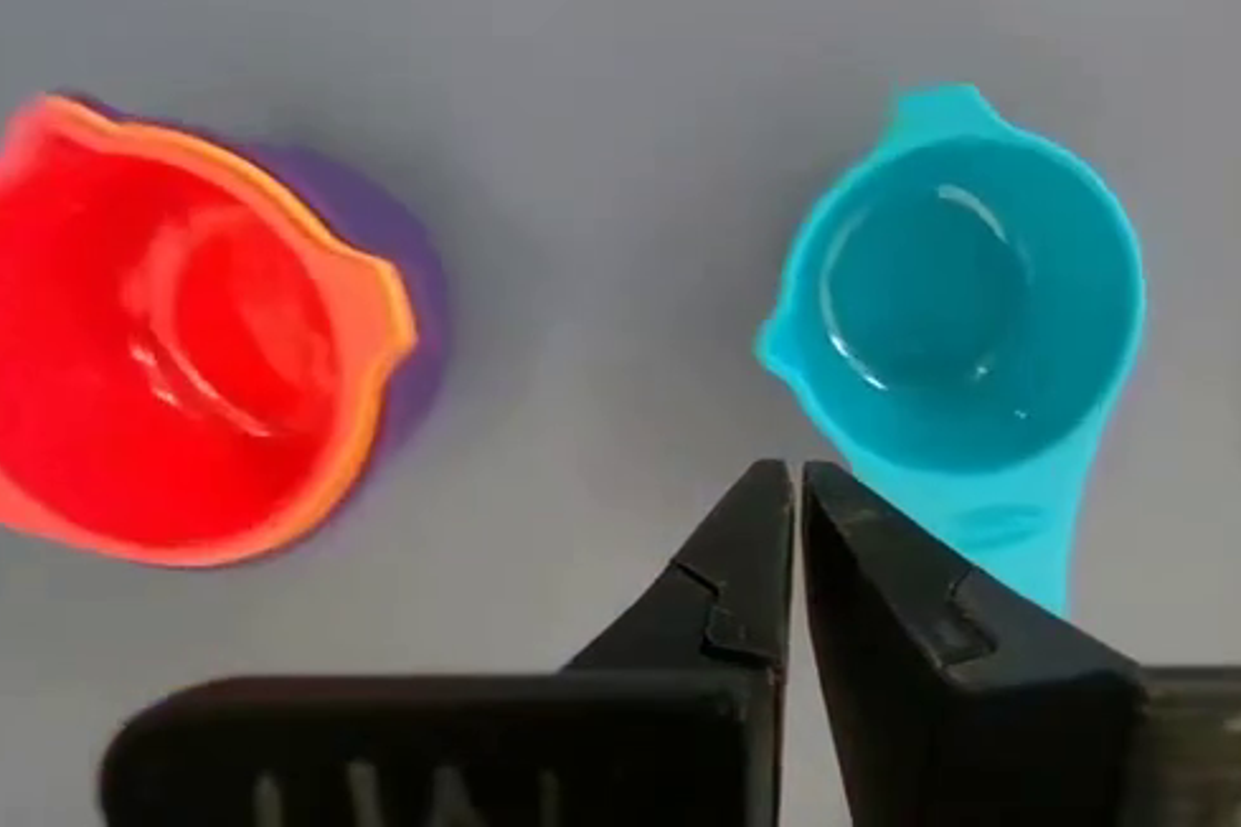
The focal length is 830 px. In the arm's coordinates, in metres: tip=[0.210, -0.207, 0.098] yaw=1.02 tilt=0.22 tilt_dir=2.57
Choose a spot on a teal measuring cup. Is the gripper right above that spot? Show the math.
Teal measuring cup: pixel (950, 293)
Spot straight below the gripper: (772, 382)
Error right in the image ≈ 0.042 m
Error up in the image ≈ 0.022 m
Image right, in the arm's axes = (cos(yaw), sin(yaw)) = (cos(1.02), sin(1.02)) = (0.523, 0.852)
Image up, in the arm's axes = (-sin(yaw), cos(yaw)) = (-0.852, 0.523)
Move = error right × image right + error up × image up = 0.042 × (0.523, 0.852) + 0.022 × (-0.852, 0.523) = (0.003, 0.047) m
Goal = tip + move = (0.210, -0.207) + (0.003, 0.047) = (0.213, -0.160) m
Distance to move = √(0.003² + 0.047²) = 0.047 m
Lined up (within 0.02 m)? 0.047 ≥ 0.02, so no
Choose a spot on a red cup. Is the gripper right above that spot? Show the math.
Red cup: pixel (166, 333)
Spot straight below the gripper: (772, 382)
Error right in the image ≈ -0.133 m
Error up in the image ≈ 0.014 m
Image right, in the arm's axes = (cos(yaw), sin(yaw)) = (cos(1.02), sin(1.02)) = (0.523, 0.852)
Image up, in the arm's axes = (-sin(yaw), cos(yaw)) = (-0.852, 0.523)
Move = error right × image right + error up × image up = -0.133 × (0.523, 0.852) + 0.014 × (-0.852, 0.523) = (-0.081, -0.106) m
Goal = tip + move = (0.210, -0.207) + (-0.081, -0.106) = (0.129, -0.313) m
Distance to move = √((-0.081)² + (-0.106)²) = 0.133 m
Lined up (within 0.02 m)? 0.133 ≥ 0.02, so no
